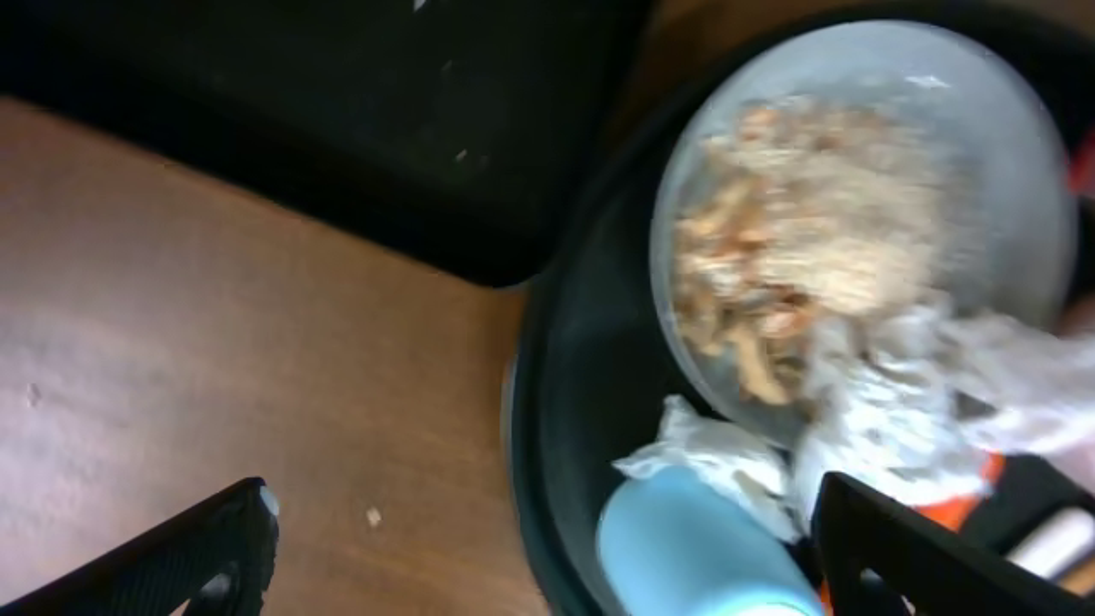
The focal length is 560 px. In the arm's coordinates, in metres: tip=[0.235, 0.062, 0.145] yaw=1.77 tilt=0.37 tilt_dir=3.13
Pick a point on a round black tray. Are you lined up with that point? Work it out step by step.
Round black tray: at (594, 375)
Spot straight below the gripper: (519, 360)
Error right in the picture ≈ 0.034 m
Error up in the picture ≈ -0.011 m
Picture right, in the arm's axes = (cos(yaw), sin(yaw)) = (cos(1.77), sin(1.77)) = (-0.198, 0.980)
Picture up, in the arm's axes = (-sin(yaw), cos(yaw)) = (-0.980, -0.198)
Move = error right × picture right + error up × picture up = 0.034 × (-0.198, 0.980) + (-0.011) × (-0.980, -0.198) = (0.004, 0.035) m
Goal = tip + move = (0.235, 0.062) + (0.004, 0.035) = (0.239, 0.097) m
Length of the move = √(0.004² + 0.035²) = 0.035 m
Lined up (within 0.02 m)? 0.035 ≥ 0.02, so no
